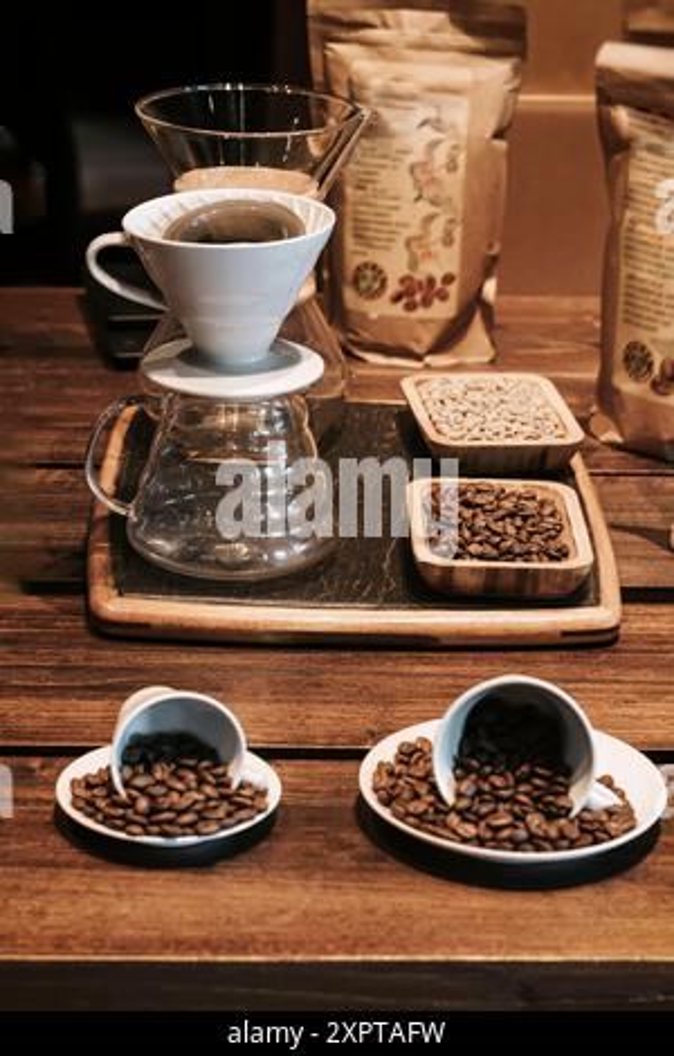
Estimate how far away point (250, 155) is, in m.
1.742
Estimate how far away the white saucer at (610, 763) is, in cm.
138.0
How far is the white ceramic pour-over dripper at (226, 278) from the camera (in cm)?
148.0
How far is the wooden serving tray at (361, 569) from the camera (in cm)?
155.3
